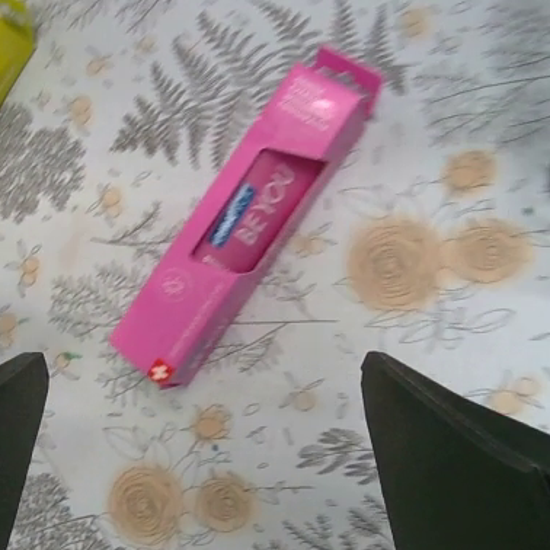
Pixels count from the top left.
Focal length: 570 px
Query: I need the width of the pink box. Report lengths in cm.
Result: 4.4
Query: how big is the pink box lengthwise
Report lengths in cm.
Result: 18.0
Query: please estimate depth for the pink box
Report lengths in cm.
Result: 25.5
